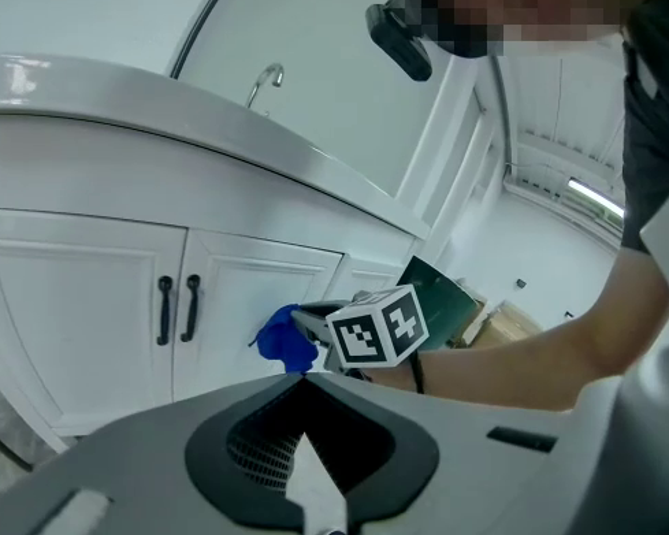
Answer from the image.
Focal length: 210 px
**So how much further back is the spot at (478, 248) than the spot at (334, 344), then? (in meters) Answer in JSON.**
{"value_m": 2.491}

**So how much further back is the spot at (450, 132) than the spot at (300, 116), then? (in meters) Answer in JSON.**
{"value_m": 0.746}

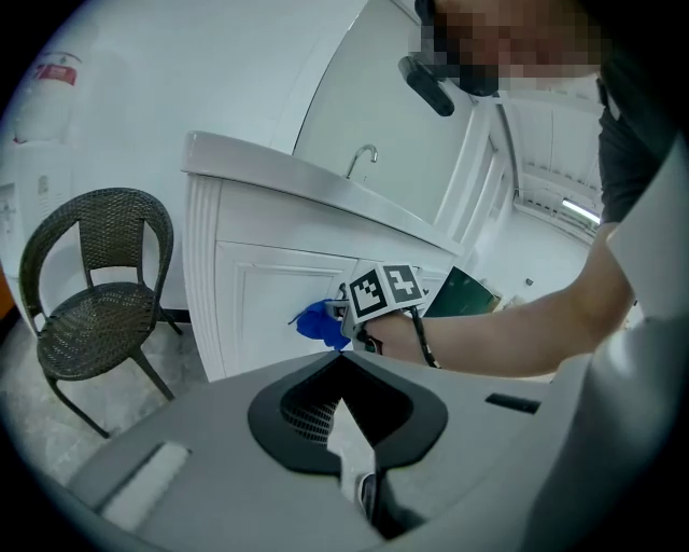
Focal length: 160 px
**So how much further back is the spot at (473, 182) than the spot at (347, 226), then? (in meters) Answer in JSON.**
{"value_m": 1.037}

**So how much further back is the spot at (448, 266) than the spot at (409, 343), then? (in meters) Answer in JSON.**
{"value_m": 0.568}

